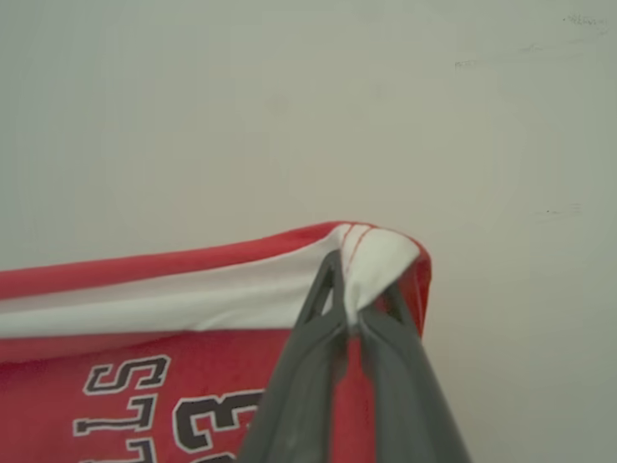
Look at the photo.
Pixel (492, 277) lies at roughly 270 millimeters from the camera.
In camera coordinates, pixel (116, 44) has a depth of 318 millimeters.
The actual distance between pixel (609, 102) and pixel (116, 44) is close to 350 millimeters.
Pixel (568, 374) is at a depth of 264 millimeters.
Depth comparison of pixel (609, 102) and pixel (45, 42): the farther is pixel (45, 42).
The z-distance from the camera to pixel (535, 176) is 255 millimeters.
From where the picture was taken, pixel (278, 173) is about 298 millimeters away.
